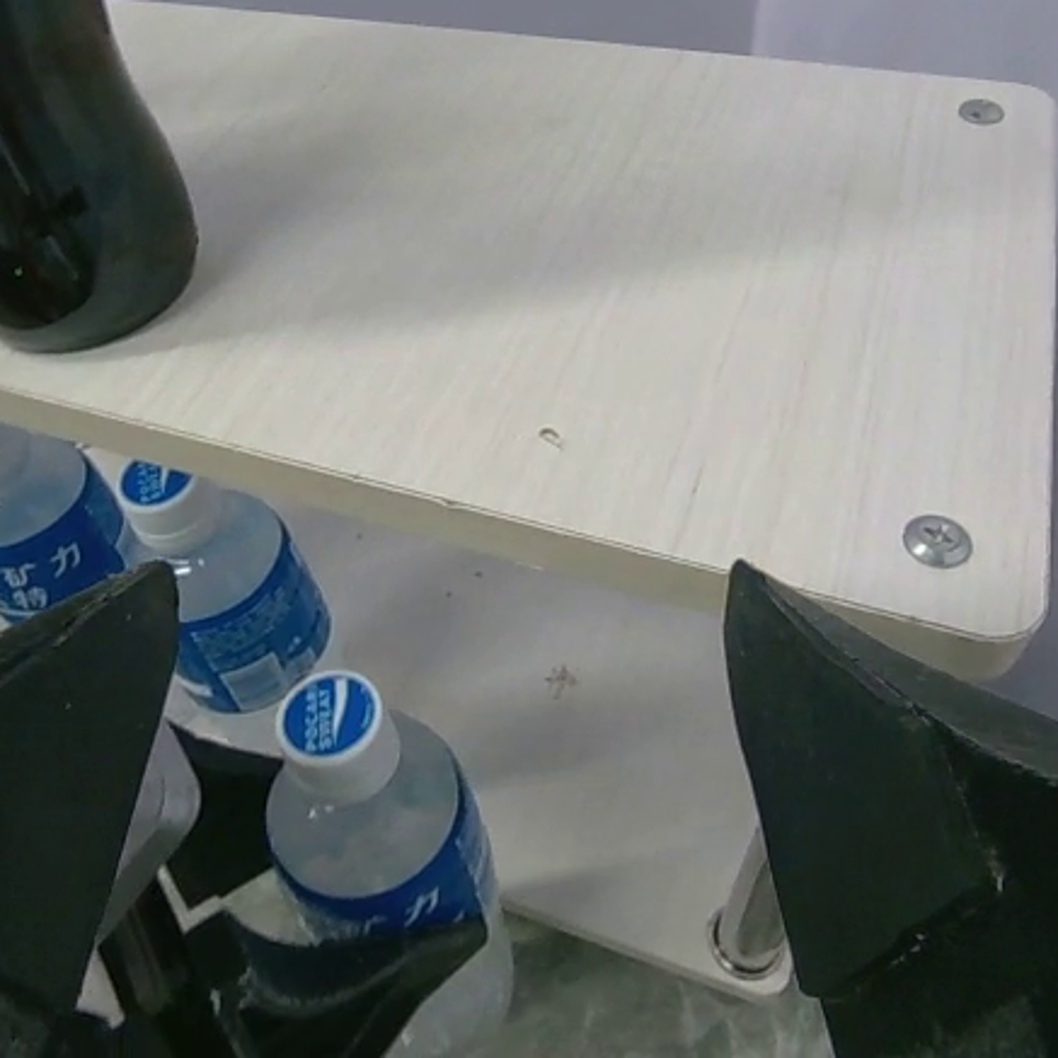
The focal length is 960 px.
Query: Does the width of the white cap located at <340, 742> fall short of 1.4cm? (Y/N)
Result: N
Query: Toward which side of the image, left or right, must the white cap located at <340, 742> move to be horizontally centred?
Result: Right
